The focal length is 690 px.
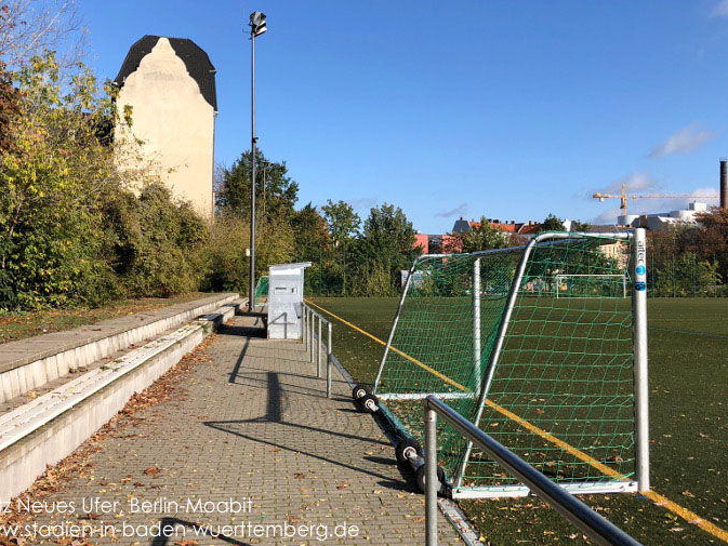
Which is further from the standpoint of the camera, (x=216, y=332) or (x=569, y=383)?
(x=216, y=332)

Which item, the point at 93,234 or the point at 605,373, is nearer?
the point at 605,373

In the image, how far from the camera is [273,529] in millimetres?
4132

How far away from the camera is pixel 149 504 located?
4.60m

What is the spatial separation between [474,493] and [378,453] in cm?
147

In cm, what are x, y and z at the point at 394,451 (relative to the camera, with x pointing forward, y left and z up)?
(611, -27, -158)

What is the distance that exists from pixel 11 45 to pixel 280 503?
1567 cm

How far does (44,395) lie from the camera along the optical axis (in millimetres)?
6429

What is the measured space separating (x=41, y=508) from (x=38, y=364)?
285 cm

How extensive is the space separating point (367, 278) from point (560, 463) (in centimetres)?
4253

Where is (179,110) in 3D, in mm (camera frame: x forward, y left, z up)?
(42433, 11193, 9844)

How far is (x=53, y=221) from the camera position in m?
16.8

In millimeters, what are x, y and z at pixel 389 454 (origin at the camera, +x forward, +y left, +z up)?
(5976, -227, -1576)

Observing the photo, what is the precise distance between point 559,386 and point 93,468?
20.4 feet

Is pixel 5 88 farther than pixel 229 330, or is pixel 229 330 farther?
pixel 229 330

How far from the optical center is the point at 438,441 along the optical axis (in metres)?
6.08

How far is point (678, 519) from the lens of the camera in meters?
4.15

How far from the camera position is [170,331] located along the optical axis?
14261 mm

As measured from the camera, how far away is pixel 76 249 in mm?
17250

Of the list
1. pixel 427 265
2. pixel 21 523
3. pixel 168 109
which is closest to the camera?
pixel 21 523

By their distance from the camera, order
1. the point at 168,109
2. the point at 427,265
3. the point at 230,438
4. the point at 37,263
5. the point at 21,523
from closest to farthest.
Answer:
the point at 21,523 < the point at 230,438 < the point at 427,265 < the point at 37,263 < the point at 168,109

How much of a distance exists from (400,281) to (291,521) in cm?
4319

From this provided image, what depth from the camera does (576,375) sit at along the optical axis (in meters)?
10.7
